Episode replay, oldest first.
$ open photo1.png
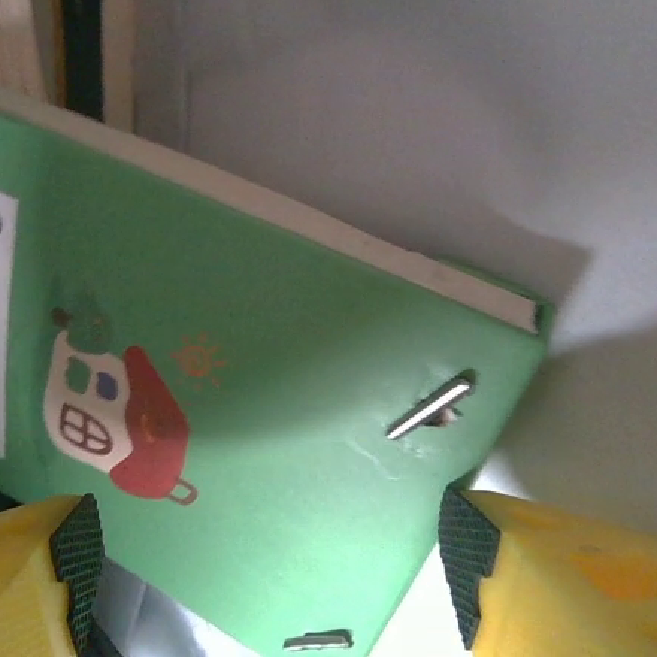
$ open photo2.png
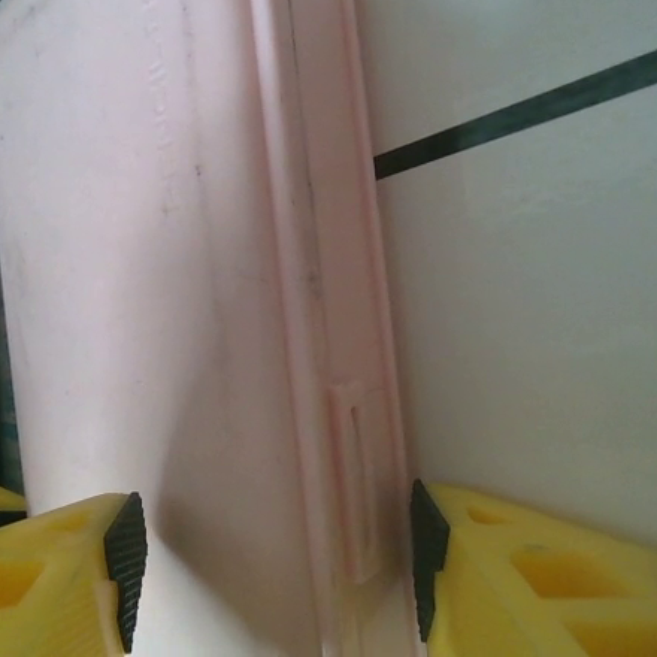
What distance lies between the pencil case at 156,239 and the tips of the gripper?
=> 48 mm
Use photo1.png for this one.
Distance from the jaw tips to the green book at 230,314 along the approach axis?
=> 20 mm
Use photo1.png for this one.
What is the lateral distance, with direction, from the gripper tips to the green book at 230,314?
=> left: 7 mm
